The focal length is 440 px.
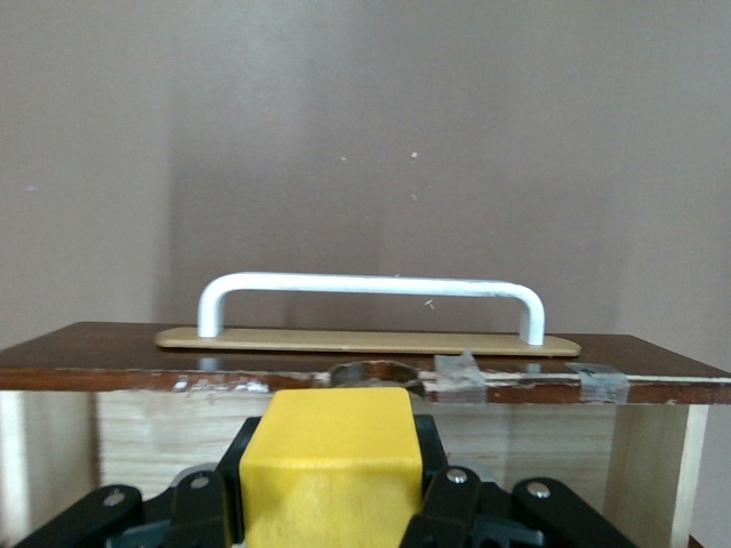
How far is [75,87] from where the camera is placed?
32.1 cm

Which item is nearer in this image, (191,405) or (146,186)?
(191,405)

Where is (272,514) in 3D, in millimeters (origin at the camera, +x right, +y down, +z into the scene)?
(-26, 65, 119)

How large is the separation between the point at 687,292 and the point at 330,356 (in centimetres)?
35.1

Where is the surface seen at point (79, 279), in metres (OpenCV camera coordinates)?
(-0.227, 0.003, 0.344)

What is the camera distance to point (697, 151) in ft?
1.194

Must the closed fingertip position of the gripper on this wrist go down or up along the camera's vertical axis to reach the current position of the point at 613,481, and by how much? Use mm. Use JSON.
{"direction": "down", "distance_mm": 63}

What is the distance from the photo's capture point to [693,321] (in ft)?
1.278

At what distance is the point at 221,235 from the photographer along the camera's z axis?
34.7 cm

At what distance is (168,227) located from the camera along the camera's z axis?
343 millimetres

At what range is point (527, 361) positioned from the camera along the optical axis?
0.203 metres

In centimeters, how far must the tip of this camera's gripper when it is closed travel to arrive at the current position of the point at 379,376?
3.8

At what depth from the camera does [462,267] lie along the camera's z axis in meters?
0.365

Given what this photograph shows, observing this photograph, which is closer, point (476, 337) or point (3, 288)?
point (476, 337)

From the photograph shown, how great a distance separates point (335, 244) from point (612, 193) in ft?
0.767

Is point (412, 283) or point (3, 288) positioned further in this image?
point (3, 288)

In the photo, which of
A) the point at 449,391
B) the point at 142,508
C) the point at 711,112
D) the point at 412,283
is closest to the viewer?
the point at 142,508

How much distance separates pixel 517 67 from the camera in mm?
343

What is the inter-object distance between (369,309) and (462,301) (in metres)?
0.077

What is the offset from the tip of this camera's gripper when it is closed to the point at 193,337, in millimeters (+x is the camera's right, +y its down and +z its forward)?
(-70, -31, 40)

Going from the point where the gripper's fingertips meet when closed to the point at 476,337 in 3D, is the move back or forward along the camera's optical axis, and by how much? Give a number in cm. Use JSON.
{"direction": "forward", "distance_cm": 6.4}

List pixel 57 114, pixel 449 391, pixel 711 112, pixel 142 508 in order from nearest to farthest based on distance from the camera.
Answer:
pixel 142 508
pixel 449 391
pixel 57 114
pixel 711 112

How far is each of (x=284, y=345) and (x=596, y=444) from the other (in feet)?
0.646

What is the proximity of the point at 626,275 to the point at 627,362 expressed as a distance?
0.201 metres

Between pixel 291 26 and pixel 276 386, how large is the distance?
275 millimetres

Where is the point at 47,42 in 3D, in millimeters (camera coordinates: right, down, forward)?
(-230, -168, 315)

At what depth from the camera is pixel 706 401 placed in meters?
0.186
